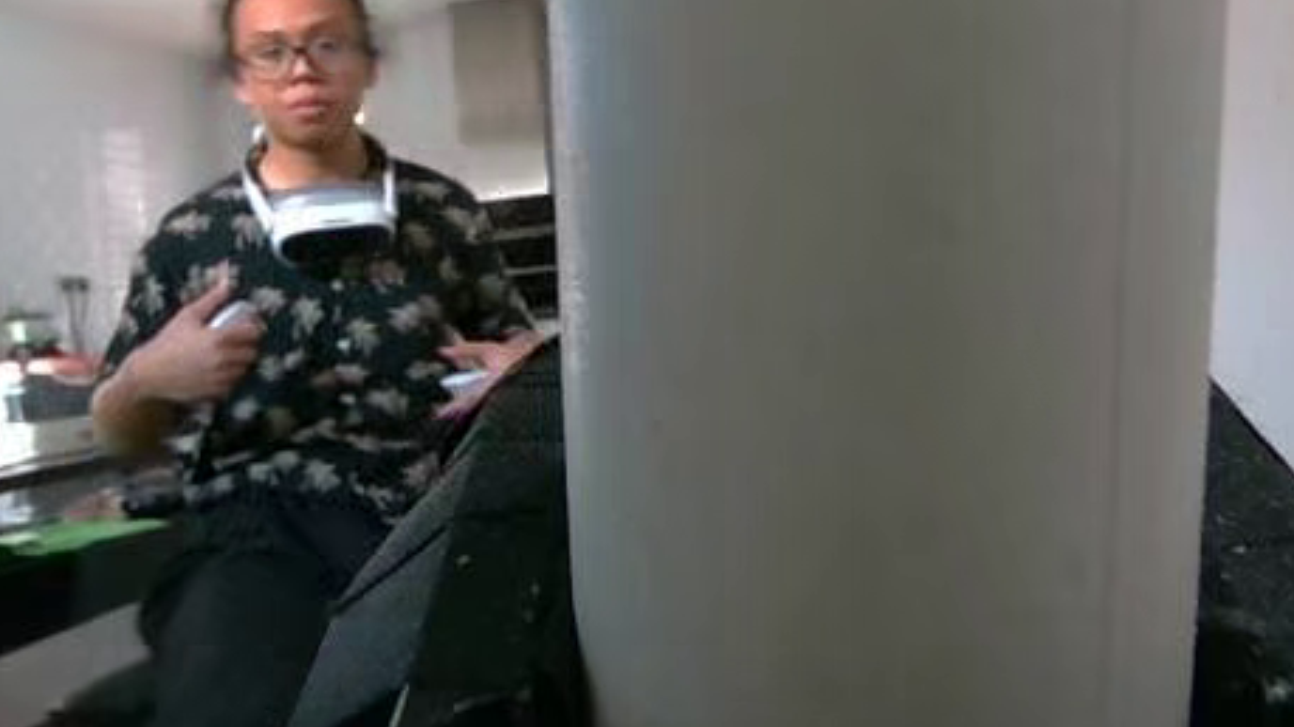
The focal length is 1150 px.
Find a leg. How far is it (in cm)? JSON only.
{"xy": [897, 240], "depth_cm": 5.4}
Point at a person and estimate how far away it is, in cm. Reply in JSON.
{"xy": [314, 384], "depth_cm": 132.0}
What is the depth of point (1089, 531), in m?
0.06
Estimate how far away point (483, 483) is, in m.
0.07
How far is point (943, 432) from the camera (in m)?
0.05
